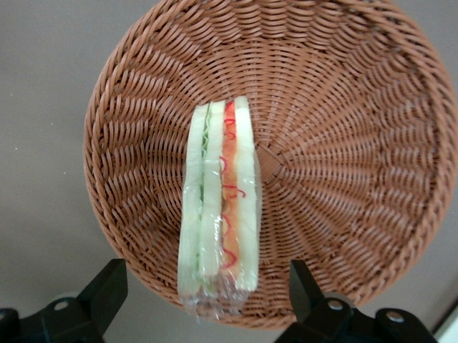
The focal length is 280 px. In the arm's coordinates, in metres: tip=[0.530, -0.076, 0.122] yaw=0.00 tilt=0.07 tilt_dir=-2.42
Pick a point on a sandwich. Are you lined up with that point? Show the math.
Sandwich: pixel (220, 207)
Going straight down, the gripper lands at: (210, 262)
Error right in the image ≈ 0.005 m
Error up in the image ≈ 0.028 m
Image right, in the arm's axes = (cos(yaw), sin(yaw)) = (cos(0.00), sin(0.00)) = (1.000, 0.000)
Image up, in the arm's axes = (-sin(yaw), cos(yaw)) = (0.000, 1.000)
Move = error right · image right + error up · image up = 0.005 · (1.000, 0.000) + 0.028 · (0.000, 1.000) = (0.005, 0.028) m
Goal = tip + move = (0.530, -0.076) + (0.005, 0.028) = (0.535, -0.048) m
Length of the move = √(0.005² + 0.028²) = 0.028 m
Lined up (within 0.02 m)? 0.028 ≥ 0.02, so no
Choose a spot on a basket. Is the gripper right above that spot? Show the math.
Basket: pixel (343, 107)
Going straight down, the gripper lands at: (210, 262)
Error right in the image ≈ 0.107 m
Error up in the image ≈ 0.092 m
Image right, in the arm's axes = (cos(yaw), sin(yaw)) = (cos(0.00), sin(0.00)) = (1.000, 0.000)
Image up, in the arm's axes = (-sin(yaw), cos(yaw)) = (0.000, 1.000)
Move = error right · image right + error up · image up = 0.107 · (1.000, 0.000) + 0.092 · (0.000, 1.000) = (0.107, 0.092) m
Goal = tip + move = (0.530, -0.076) + (0.107, 0.092) = (0.637, 0.016) m
Length of the move = √(0.107² + 0.092²) = 0.141 m
Lined up (within 0.02 m)? 0.141 ≥ 0.02, so no
